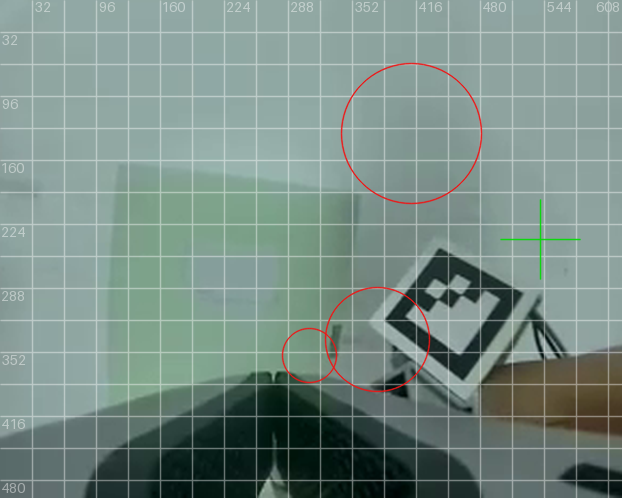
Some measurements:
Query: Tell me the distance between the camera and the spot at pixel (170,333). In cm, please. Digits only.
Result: 29.9
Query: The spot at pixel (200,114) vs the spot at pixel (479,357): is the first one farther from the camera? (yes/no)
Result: yes
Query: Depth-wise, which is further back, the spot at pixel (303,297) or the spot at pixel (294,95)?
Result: spot at pixel (294,95)
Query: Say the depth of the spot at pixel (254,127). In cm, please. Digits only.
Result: 37.9
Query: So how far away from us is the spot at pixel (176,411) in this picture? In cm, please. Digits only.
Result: 8.2
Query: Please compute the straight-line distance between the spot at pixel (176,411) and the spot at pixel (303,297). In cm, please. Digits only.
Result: 24.9
